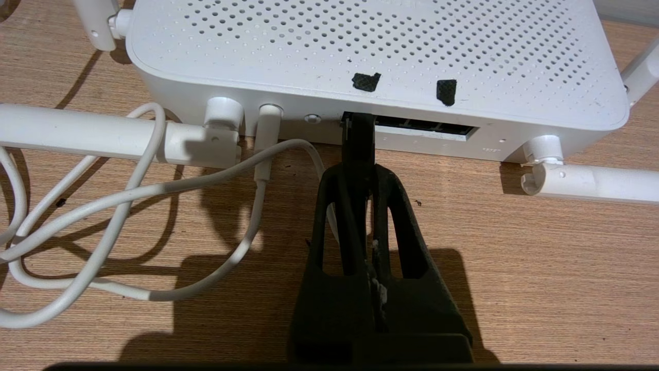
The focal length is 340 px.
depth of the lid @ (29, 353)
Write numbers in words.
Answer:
can't see any lid
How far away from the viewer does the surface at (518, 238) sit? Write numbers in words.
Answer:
fifteen centimetres
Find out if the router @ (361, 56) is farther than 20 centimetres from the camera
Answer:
no
